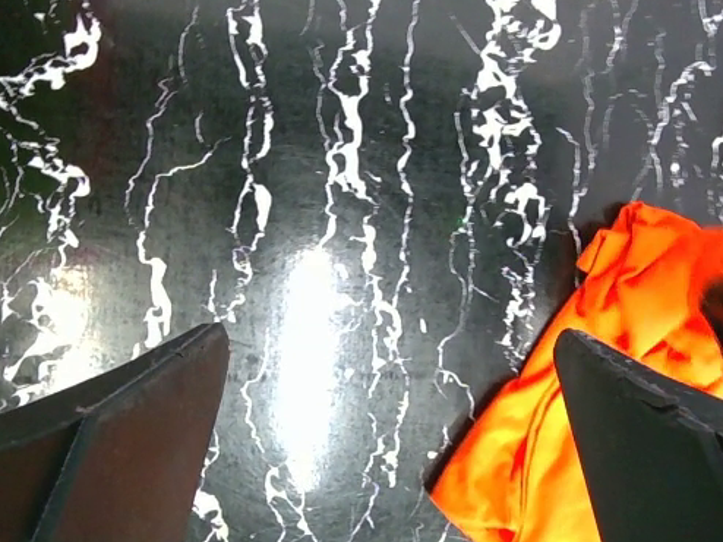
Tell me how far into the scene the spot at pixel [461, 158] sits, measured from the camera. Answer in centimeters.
Its depth is about 37.9 cm.
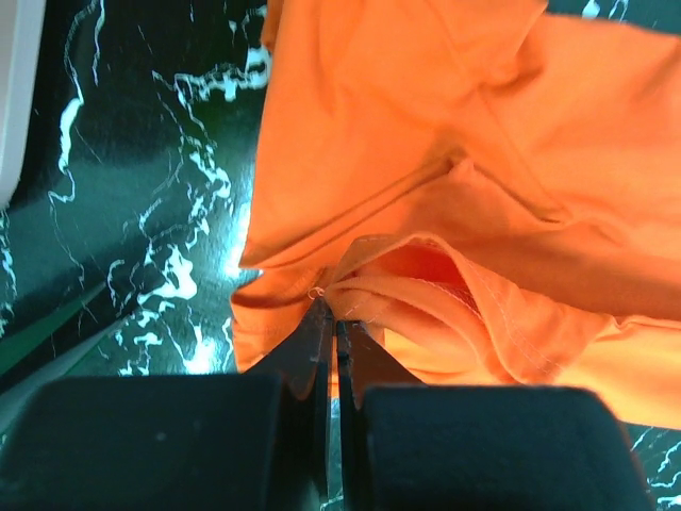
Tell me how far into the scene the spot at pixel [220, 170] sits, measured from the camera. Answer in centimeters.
Its depth is about 24.8 cm.
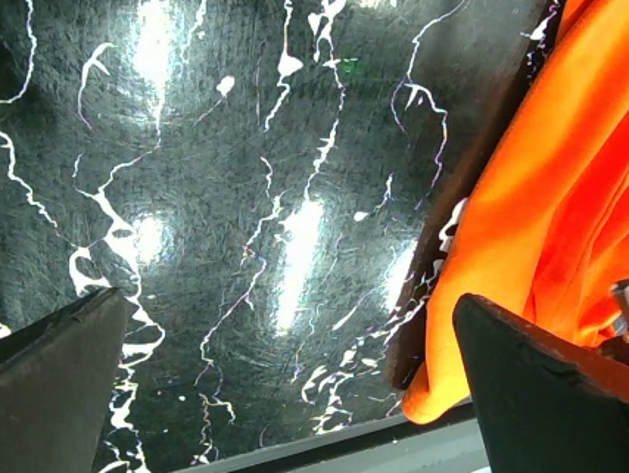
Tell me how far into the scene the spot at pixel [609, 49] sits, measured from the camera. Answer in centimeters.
Its depth is about 20.9 cm.
